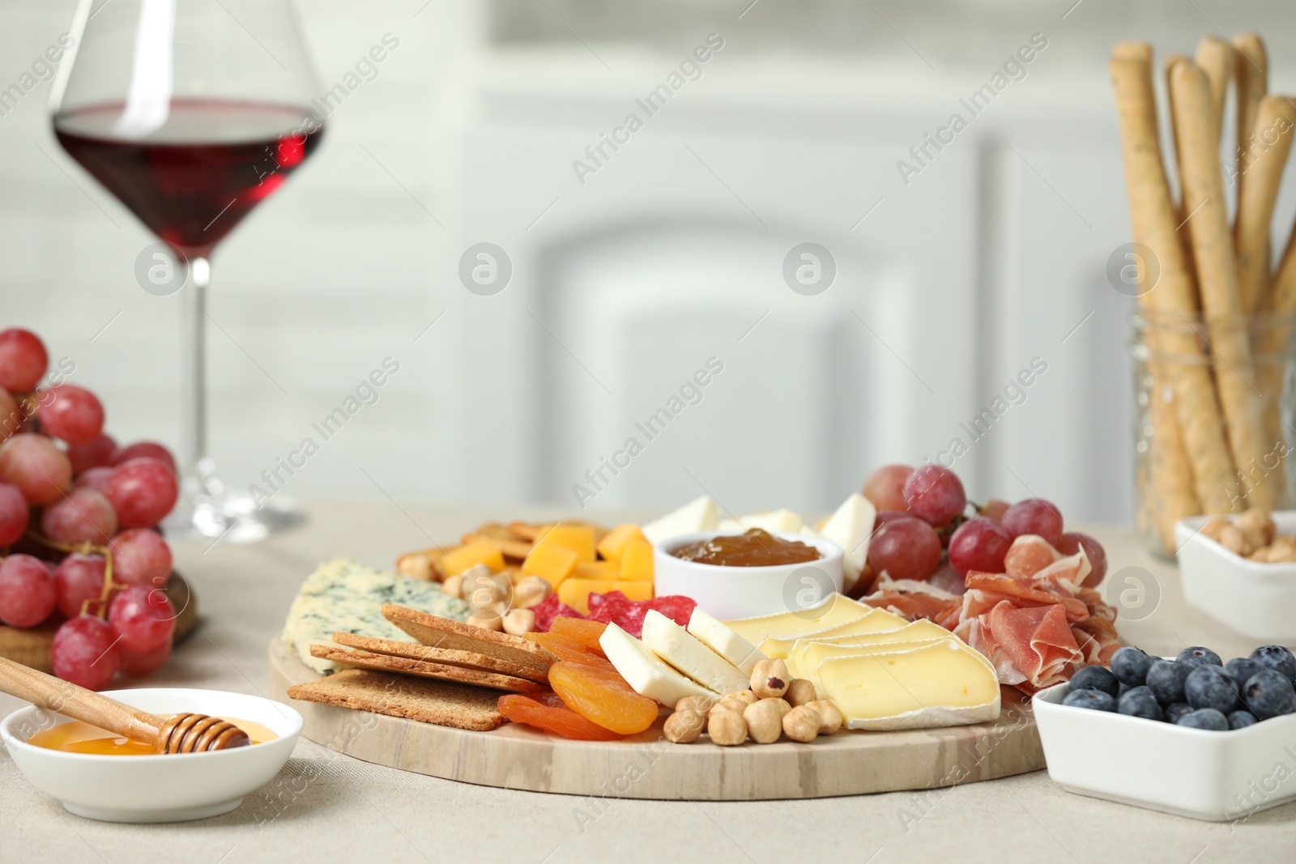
**I'd like to know the distance between the blue cheese wedge at <358, 608> and the thin crispbread cracker at <425, 669>.**
10.2 cm

**How wide does the hand have to open to take the soft white cheese slice at <913, 687>?**
3.0 cm

**Next: overall length of the white ceramic bowl of jam at <748, 576>.**
7.8 cm

**length the thin crispbread cracker at <425, 669> please**
9.0 cm

**The breadstick at <1173, 293> and the thin crispbread cracker at <425, 669>: which is further from the camera?**
the breadstick

**How far does the breadstick at <1173, 293> extend at its longest?**
22.6 cm

